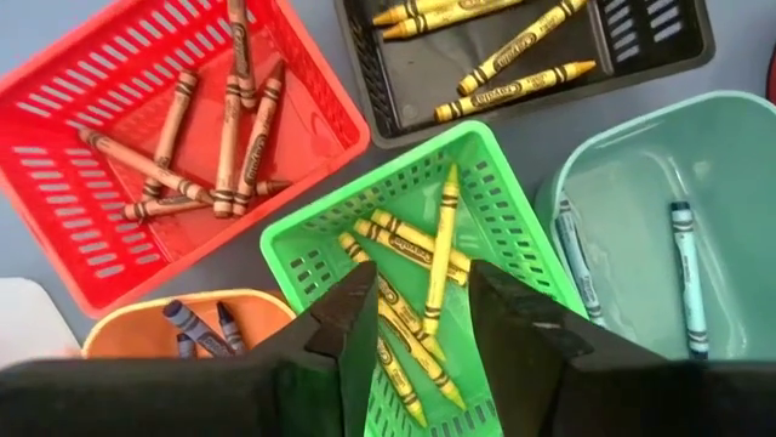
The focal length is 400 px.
Q1. For the quickest grab of the yellow crayon @ (564, 73), should the gripper parked at the right or left edge of the picture be used?
A1. right

Q2. If the blue crayon @ (683, 223) is the target, is a rightward correction in the camera view the wrong move?
A2. no

